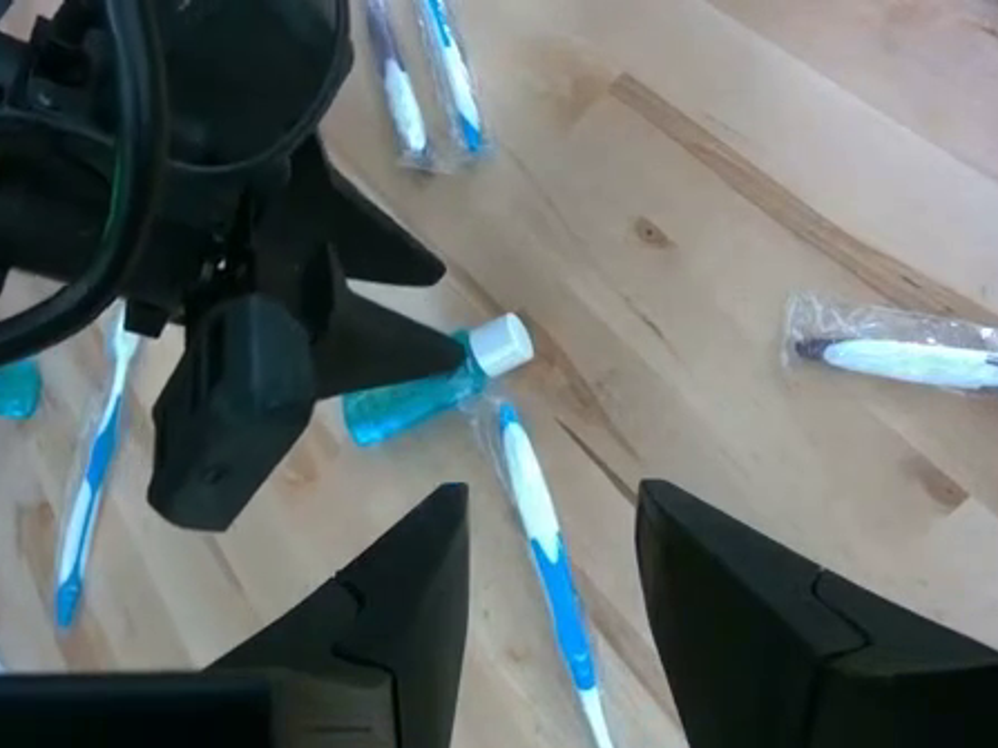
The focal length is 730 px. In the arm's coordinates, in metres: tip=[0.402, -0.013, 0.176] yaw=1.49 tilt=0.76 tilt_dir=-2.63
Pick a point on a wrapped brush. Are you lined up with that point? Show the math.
Wrapped brush: pixel (970, 356)
Spot straight below the gripper: (761, 555)
Gap right in the image ≈ 0.074 m
Gap up in the image ≈ 0.064 m
Image right, in the arm's axes = (cos(yaw), sin(yaw)) = (cos(1.49), sin(1.49)) = (0.081, 0.997)
Image up, in the arm's axes = (-sin(yaw), cos(yaw)) = (-0.997, 0.081)
Move = gap right · image right + gap up · image up = 0.074 · (0.081, 0.997) + 0.064 · (-0.997, 0.081) = (-0.058, 0.079) m
Goal = tip + move = (0.402, -0.013) + (-0.058, 0.079) = (0.344, 0.066) m
Length of the move = √((-0.058)² + 0.079²) = 0.098 m
Lined up (within 0.02 m)? 0.098 ≥ 0.02, so no
